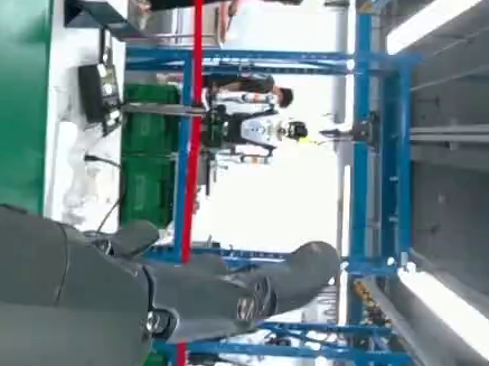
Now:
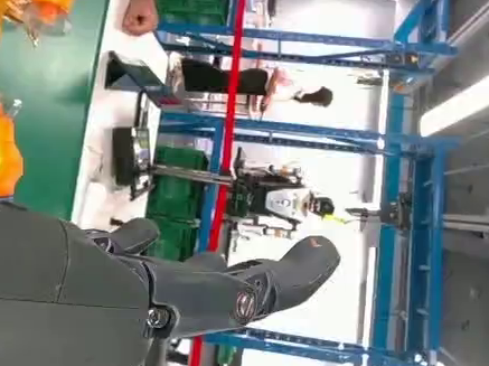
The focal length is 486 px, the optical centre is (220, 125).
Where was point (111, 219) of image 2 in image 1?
[85, 156]
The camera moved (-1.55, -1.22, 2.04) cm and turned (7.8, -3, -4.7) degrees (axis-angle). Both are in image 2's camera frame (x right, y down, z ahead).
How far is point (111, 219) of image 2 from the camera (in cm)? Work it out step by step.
In image 1: (85, 156)
Lens distortion: small
Corrected for the turn = (85, 156) rotated by (-7.8, 3, 4.7) degrees = (105, 212)
Parallax in y = 212 − 219 = -7 px, too small to triangulate
Estimated depth ≈ 109.2 cm
